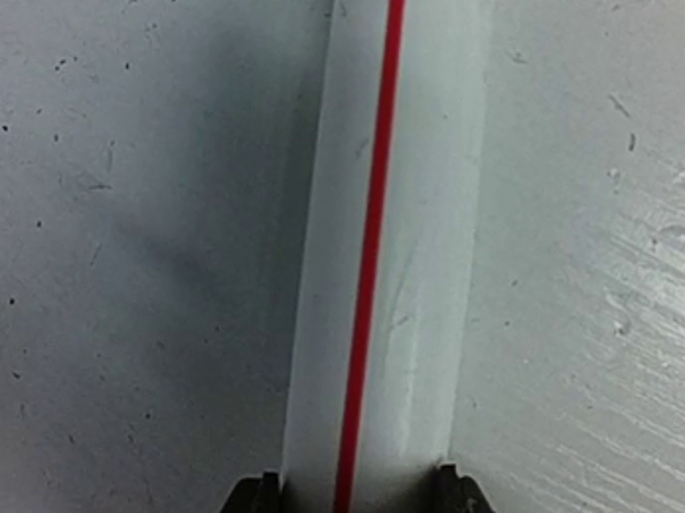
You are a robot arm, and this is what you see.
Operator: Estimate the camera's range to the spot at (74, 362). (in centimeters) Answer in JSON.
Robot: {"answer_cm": 13.4}
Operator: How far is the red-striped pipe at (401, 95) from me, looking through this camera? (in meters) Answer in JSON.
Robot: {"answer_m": 0.106}
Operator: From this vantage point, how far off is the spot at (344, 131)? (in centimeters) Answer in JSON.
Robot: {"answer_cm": 10.9}
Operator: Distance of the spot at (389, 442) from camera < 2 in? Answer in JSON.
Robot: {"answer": false}
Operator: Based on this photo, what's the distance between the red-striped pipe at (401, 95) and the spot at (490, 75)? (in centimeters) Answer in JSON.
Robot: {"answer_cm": 1.8}
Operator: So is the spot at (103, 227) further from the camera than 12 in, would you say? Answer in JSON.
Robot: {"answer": false}
